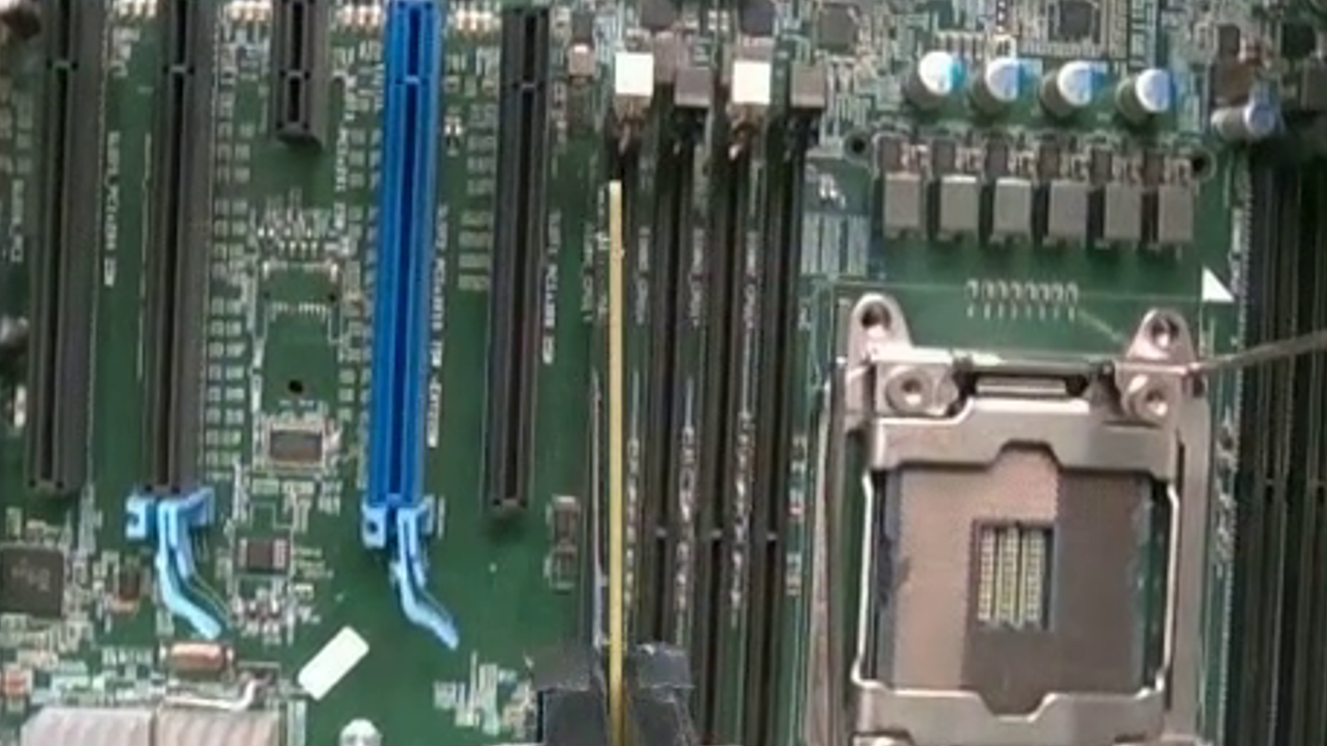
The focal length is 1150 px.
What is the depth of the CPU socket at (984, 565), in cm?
22.6
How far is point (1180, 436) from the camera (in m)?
0.218
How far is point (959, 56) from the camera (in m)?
0.217
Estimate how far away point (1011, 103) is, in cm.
21.6
